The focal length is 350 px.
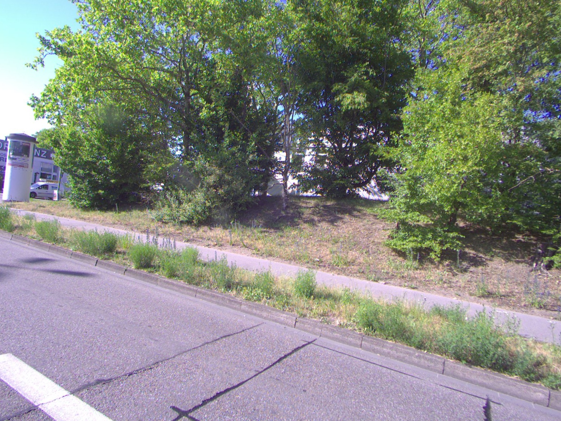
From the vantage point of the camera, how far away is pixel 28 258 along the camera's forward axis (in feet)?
24.3

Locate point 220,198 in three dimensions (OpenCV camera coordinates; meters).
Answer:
(-2.43, -0.46, 13.69)

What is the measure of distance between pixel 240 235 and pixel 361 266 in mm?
4591

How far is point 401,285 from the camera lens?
861 centimetres

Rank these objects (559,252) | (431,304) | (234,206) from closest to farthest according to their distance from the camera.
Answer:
(431,304) < (559,252) < (234,206)

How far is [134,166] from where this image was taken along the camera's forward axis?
16.6m

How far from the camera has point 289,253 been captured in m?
10.6

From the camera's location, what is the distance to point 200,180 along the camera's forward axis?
1446 cm

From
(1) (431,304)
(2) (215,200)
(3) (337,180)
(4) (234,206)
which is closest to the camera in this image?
(1) (431,304)

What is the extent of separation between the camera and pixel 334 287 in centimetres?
683

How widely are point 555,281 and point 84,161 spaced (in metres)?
18.2

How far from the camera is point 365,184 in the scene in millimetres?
16766

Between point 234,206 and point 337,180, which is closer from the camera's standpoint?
point 234,206

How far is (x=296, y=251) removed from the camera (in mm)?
10835

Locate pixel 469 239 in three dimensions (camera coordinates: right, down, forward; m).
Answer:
(5.70, 0.84, 10.79)

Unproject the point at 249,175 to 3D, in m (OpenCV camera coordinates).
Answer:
(-1.38, -1.47, 15.04)

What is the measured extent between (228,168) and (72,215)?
7711mm

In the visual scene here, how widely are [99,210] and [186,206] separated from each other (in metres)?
5.90

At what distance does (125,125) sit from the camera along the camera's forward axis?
60.3ft

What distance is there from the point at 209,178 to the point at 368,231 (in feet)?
21.3

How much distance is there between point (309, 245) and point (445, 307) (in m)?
5.73

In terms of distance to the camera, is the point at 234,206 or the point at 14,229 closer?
the point at 14,229
